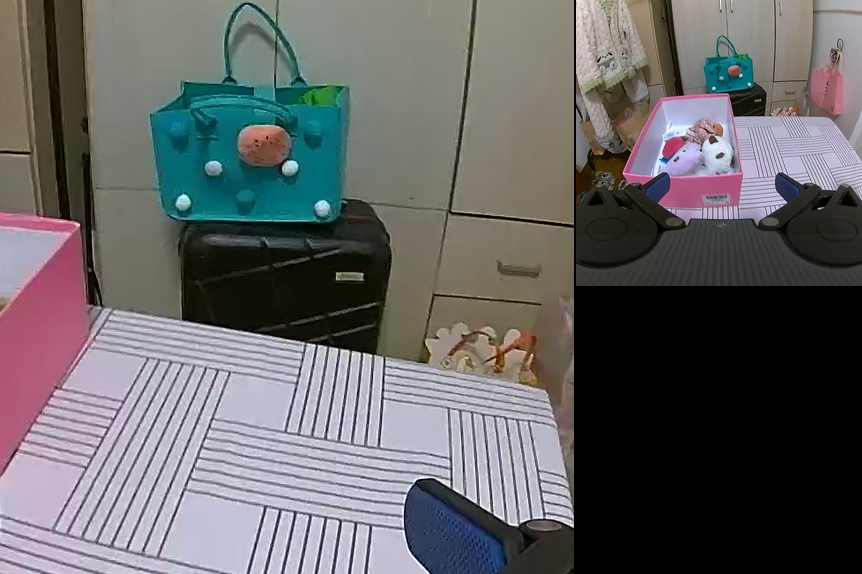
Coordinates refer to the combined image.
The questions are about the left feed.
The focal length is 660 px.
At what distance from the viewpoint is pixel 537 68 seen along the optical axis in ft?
3.595

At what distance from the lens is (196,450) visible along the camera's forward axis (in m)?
0.440

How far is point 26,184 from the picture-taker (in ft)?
4.382

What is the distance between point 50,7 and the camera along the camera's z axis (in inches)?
48.18

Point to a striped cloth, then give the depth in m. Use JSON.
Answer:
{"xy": [280, 461], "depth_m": 0.440}

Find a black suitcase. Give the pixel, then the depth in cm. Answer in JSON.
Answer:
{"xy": [284, 273], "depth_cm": 105.3}

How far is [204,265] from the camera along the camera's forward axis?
3.438 feet

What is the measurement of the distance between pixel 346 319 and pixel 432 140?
37.3cm

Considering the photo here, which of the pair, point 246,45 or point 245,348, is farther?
point 246,45

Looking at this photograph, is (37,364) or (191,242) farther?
(191,242)

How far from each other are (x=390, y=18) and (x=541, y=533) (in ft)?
3.616

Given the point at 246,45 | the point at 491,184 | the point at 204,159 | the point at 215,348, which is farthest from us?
the point at 491,184

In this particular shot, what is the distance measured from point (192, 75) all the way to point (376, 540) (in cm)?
93.0

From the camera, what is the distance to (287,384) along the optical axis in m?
0.518

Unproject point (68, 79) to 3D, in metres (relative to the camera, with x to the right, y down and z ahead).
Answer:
(-0.457, -0.454, 1.312)

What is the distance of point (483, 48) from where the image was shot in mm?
1084

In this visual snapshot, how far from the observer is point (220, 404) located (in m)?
0.486

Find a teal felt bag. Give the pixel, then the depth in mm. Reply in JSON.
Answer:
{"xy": [250, 143], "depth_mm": 956}

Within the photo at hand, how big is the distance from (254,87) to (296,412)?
0.773 metres

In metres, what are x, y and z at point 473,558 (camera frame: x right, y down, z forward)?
(0.035, 0.048, 0.109)
